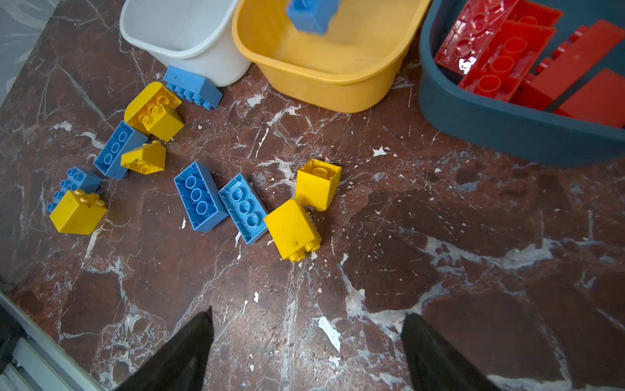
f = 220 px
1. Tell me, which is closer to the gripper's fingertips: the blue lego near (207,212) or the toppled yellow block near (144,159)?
the blue lego
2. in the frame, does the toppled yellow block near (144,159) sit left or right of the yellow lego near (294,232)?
left
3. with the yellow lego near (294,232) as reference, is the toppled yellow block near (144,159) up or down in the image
up
